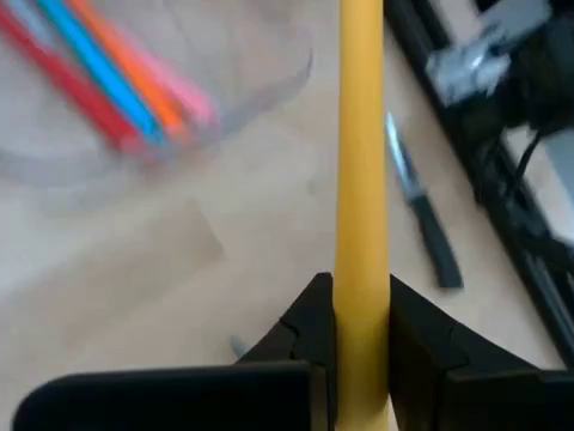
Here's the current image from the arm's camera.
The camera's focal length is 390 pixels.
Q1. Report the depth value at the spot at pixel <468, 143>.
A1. around 16.0 inches

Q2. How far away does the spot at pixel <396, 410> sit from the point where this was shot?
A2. around 3.1 inches

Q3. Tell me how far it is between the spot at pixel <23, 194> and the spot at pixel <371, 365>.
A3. around 9.3 inches

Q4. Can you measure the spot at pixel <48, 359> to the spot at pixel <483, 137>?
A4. around 16.4 inches

